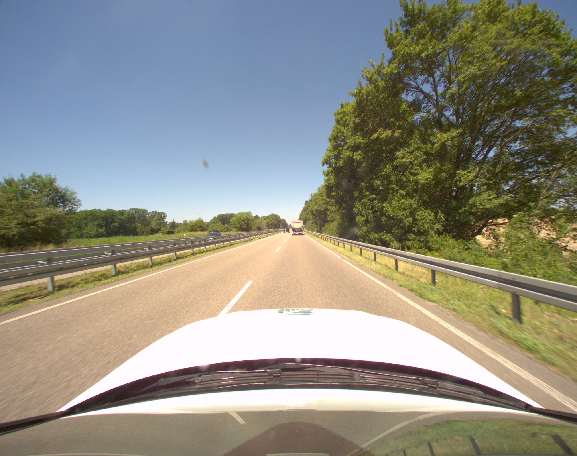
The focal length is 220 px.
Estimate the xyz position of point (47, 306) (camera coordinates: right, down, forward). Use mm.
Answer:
(-5090, 1631, 4478)

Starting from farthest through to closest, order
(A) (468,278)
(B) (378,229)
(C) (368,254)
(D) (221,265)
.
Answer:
(B) (378,229), (C) (368,254), (D) (221,265), (A) (468,278)

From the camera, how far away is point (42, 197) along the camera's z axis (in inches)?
843

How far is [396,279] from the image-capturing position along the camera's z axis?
6.16m

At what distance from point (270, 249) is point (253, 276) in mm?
9179

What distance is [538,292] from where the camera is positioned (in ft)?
9.66

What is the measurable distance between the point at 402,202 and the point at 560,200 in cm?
772

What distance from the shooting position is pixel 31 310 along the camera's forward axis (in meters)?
4.35

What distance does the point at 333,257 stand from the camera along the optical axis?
11.5m

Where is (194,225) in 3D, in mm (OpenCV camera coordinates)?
(-27723, -336, 61246)

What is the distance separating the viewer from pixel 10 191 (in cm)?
1985

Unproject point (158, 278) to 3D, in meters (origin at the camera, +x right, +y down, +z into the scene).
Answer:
(-4.37, 1.66, 7.04)

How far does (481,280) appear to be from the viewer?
152 inches

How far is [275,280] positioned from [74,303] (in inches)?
179

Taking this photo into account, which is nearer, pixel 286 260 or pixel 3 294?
pixel 3 294

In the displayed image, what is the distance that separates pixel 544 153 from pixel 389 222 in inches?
384

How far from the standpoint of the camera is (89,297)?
5.04 meters

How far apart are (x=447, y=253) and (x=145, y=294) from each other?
936cm

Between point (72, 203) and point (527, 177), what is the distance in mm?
40814

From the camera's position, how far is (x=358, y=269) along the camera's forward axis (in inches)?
316

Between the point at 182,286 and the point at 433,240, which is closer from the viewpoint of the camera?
the point at 182,286

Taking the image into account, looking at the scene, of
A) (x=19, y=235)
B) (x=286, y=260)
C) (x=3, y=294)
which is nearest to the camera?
(x=3, y=294)

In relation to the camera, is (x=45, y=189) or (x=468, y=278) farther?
(x=45, y=189)
